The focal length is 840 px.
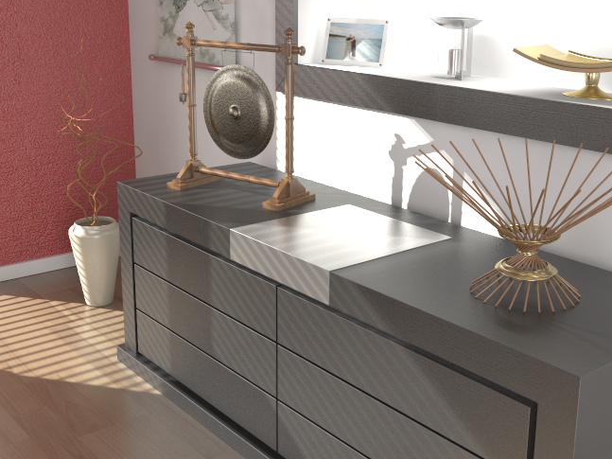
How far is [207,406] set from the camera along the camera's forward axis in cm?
242

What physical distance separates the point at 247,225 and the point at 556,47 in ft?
3.15

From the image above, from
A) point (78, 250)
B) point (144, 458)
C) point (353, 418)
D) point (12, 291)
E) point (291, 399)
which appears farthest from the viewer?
point (12, 291)

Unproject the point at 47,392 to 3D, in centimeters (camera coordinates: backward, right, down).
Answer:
(-262, -78, 49)

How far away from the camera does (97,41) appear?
3.55 meters

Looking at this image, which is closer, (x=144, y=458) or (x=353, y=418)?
(x=353, y=418)

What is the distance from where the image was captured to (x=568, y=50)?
6.95 ft

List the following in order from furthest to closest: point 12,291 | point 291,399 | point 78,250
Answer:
point 12,291
point 78,250
point 291,399

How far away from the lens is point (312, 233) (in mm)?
2125

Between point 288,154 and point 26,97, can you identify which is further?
point 26,97

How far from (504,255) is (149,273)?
3.69 feet

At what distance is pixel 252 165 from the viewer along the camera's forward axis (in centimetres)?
289

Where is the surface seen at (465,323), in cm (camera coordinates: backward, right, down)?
(-158, 30, 18)

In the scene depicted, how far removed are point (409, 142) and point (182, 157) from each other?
1333 mm

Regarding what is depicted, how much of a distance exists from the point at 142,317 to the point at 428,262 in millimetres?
1111

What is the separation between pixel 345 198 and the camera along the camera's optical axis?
2466 mm

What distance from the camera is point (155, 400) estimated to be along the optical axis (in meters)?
2.56

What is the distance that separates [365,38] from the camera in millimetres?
2633

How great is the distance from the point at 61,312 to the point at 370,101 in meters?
1.51

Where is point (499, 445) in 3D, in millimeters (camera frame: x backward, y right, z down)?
(-1541, 355, 394)

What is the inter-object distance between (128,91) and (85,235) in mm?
835

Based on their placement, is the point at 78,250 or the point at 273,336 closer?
the point at 273,336

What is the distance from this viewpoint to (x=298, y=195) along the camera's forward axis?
241 centimetres
